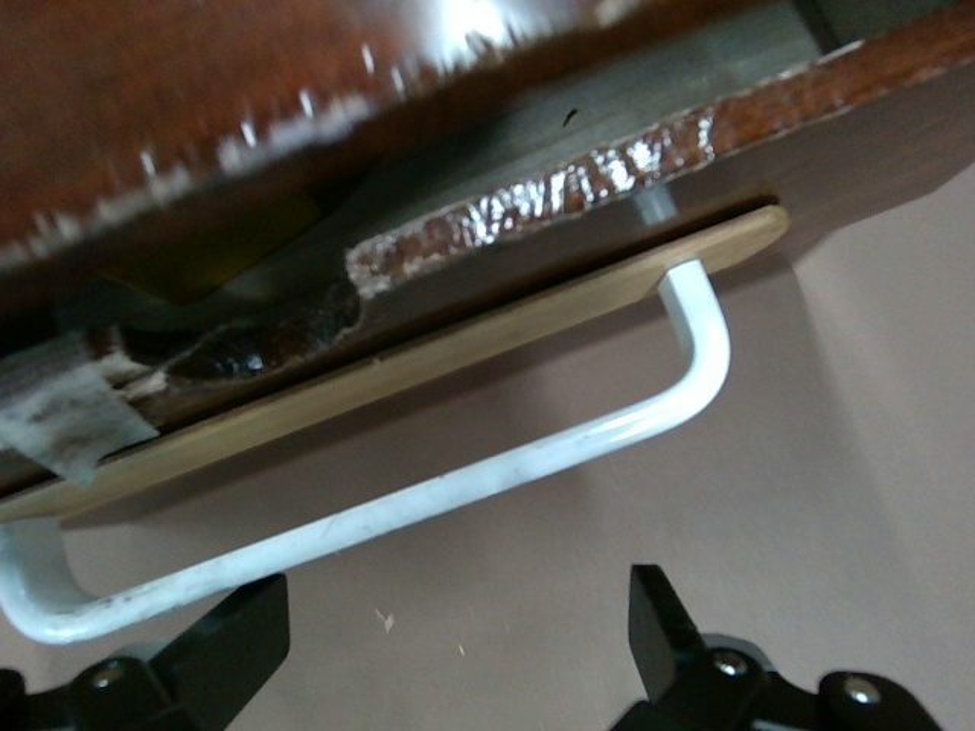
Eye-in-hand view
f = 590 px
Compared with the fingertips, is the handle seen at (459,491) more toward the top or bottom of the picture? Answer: top
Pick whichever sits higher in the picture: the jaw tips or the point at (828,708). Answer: the jaw tips
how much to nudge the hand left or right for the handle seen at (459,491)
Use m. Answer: 0.004 metres right
